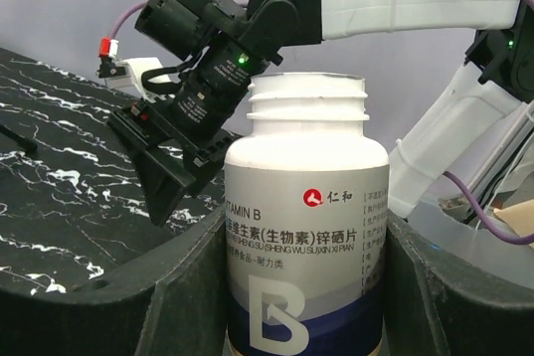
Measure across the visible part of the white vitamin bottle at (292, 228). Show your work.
Physical size ≈ 4.5 cm
Edge pixels: (227, 228), (385, 228)
Size in the image = 385 - 227 = 158 px
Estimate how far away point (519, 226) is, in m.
0.846
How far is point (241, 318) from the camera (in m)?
0.110
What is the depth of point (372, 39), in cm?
68.9
